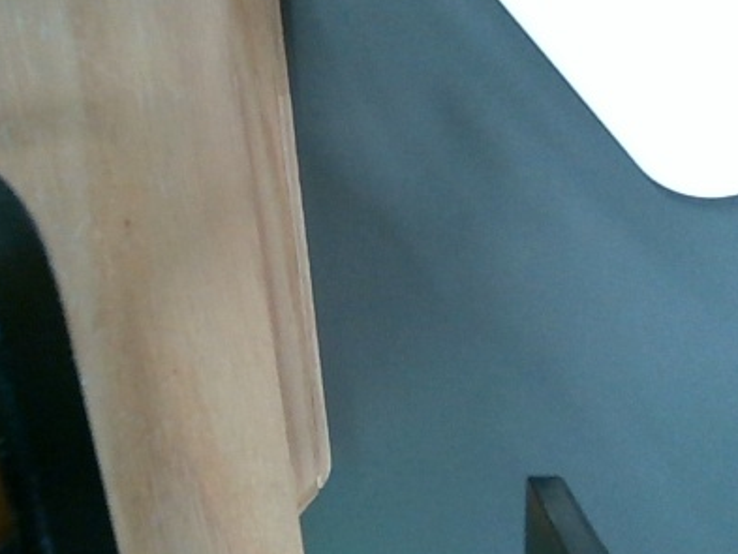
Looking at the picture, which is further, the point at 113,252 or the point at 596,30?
the point at 596,30

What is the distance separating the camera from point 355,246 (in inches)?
15.55

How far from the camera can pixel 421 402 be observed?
16.18 inches

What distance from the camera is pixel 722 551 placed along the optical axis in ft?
1.18

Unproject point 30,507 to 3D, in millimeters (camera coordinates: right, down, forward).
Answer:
(-51, 35, 108)

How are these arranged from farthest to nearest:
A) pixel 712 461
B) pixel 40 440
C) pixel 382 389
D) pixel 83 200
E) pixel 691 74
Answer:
1. pixel 382 389
2. pixel 712 461
3. pixel 691 74
4. pixel 83 200
5. pixel 40 440

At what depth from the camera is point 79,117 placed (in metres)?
0.15

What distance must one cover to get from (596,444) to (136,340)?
27.2 centimetres

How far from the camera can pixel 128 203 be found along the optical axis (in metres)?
0.17

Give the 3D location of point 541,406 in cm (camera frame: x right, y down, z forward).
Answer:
(8.9, 6.6, 37.7)

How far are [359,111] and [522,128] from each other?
0.09 meters

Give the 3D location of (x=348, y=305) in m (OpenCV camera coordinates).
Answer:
(-0.012, 0.016, 0.411)

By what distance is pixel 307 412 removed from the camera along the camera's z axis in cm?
42.3

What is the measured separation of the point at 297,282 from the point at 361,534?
0.584ft

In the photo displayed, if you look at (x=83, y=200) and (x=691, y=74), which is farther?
(x=691, y=74)

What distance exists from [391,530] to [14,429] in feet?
1.25

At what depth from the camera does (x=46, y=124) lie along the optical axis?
143 mm

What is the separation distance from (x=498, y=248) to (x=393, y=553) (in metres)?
0.22

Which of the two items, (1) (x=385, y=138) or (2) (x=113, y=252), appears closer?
(2) (x=113, y=252)

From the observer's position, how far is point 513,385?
0.38 meters

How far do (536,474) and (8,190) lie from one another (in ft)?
1.12

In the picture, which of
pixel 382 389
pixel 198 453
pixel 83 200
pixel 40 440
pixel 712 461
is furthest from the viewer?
pixel 382 389

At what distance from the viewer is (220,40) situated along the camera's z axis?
193 mm
